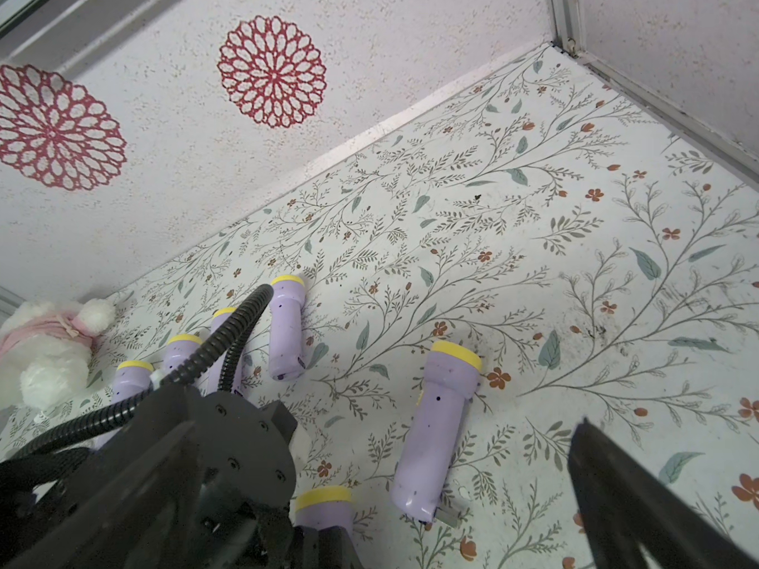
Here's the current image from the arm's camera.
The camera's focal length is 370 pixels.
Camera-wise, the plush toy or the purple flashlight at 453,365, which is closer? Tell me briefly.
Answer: I'd say the purple flashlight.
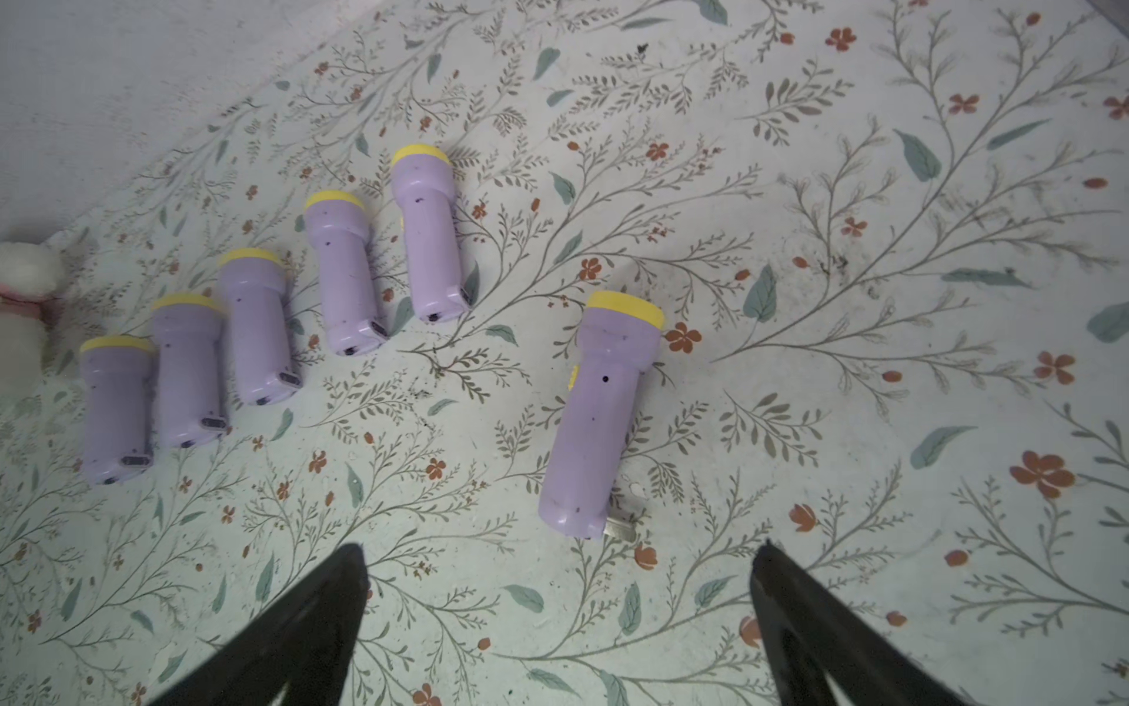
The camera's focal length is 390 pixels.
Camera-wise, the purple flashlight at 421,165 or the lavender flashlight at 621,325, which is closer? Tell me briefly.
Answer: I'd say the lavender flashlight.
